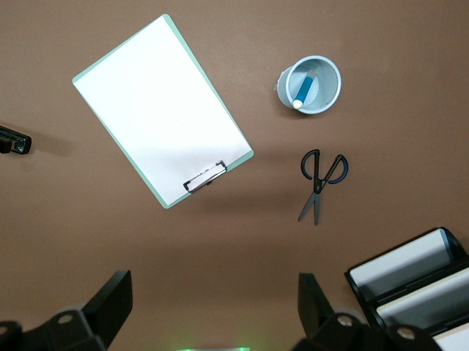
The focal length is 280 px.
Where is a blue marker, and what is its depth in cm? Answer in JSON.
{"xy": [305, 87], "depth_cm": 47.7}
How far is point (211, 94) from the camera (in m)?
0.545
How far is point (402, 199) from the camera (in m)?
0.606
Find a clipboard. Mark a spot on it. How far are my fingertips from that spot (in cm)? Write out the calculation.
Where the fingertips would meet: pixel (217, 279), depth ≈ 16.4 cm
Clipboard: pixel (149, 91), depth ≈ 54.1 cm
Forward = object depth - fingertip depth = 54.1 - 16.4 = 37.7 cm
Right of the fingertips ≈ -15.6 cm
Down from the fingertips ≈ -22.4 cm
Total distance = √(forward² + right² + down²) = √(37.7² + (-15.6)² + (-22.4)²) = 46.5 cm
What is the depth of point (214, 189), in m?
0.593
